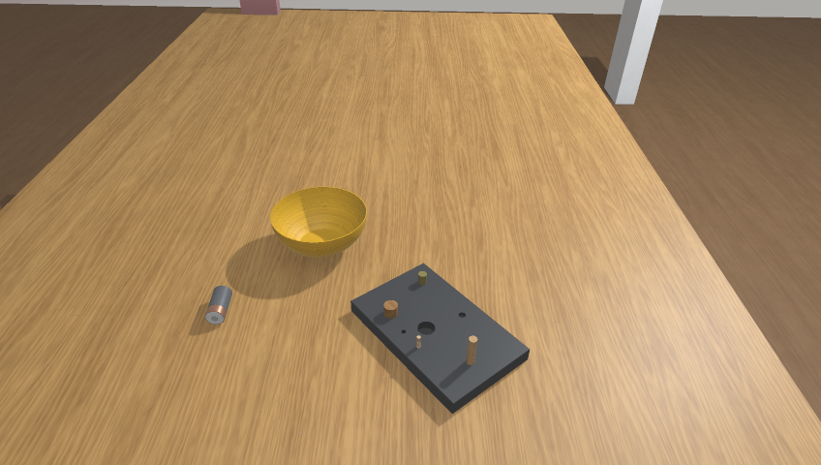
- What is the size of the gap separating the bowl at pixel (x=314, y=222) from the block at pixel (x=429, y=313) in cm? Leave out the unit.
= 8
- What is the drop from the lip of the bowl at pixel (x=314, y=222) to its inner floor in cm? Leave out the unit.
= 6
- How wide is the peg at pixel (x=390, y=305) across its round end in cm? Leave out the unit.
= 2
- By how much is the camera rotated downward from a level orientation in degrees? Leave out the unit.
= 38
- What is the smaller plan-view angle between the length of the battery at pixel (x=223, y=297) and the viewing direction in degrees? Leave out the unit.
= 3
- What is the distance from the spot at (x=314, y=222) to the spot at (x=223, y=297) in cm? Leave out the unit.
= 21
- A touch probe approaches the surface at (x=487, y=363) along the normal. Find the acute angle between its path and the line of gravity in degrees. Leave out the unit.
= 0
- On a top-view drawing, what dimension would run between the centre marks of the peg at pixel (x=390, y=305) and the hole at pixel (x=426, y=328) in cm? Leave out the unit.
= 5
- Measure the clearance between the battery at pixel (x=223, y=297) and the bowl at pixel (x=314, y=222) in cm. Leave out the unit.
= 10
